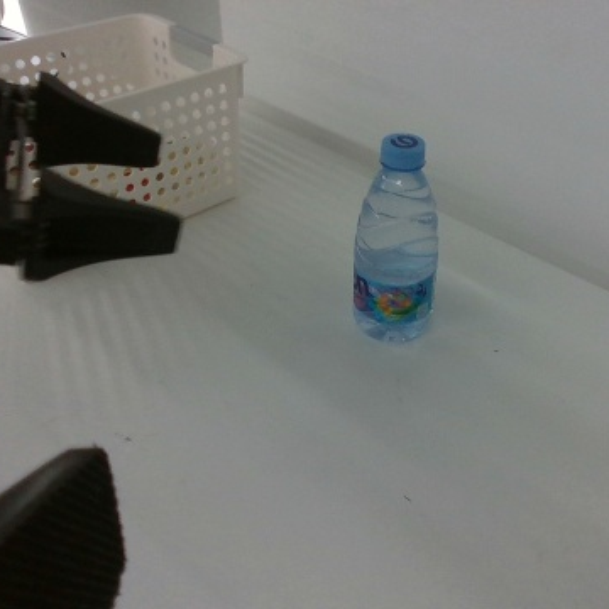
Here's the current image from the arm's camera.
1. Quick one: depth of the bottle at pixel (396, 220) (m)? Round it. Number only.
0.56
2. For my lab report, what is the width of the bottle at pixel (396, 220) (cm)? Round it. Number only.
6
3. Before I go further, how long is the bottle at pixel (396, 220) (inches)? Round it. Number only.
7
